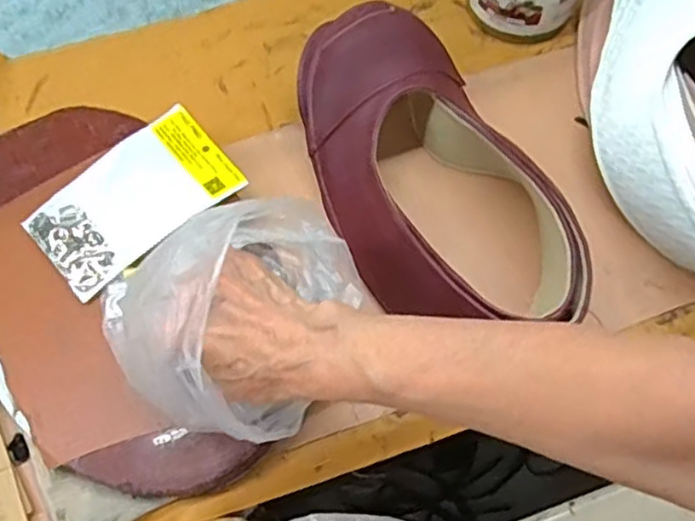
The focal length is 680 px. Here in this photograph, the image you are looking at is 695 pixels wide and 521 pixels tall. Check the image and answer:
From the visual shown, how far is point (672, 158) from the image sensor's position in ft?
1.42

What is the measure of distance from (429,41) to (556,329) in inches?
11.90

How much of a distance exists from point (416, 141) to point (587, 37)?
166mm

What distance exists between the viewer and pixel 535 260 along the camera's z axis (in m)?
0.48

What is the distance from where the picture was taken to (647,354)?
9.82 inches

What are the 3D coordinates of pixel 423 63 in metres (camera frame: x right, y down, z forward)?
(0.056, -0.144, 0.494)

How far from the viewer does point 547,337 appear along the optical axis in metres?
0.27

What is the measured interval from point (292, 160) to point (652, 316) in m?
0.28

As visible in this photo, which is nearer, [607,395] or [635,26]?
[607,395]

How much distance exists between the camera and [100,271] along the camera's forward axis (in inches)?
18.12

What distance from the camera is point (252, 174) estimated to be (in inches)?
20.56

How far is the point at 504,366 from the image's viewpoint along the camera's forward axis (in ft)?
0.90

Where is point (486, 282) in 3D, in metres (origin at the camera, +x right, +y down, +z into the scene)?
(0.099, 0.015, 0.481)

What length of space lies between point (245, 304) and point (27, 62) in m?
0.36

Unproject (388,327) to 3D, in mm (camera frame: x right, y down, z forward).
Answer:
(19, 31, 312)

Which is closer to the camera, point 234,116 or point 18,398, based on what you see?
point 18,398

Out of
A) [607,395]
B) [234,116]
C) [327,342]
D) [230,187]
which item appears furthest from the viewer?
[234,116]

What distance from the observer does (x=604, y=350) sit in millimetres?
258

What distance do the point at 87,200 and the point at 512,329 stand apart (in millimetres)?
329

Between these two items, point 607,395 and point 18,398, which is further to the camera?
point 18,398

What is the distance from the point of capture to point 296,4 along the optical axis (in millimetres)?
587

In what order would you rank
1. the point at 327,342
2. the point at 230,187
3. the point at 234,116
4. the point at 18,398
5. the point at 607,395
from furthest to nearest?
1. the point at 234,116
2. the point at 230,187
3. the point at 18,398
4. the point at 327,342
5. the point at 607,395

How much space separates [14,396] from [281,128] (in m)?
0.27
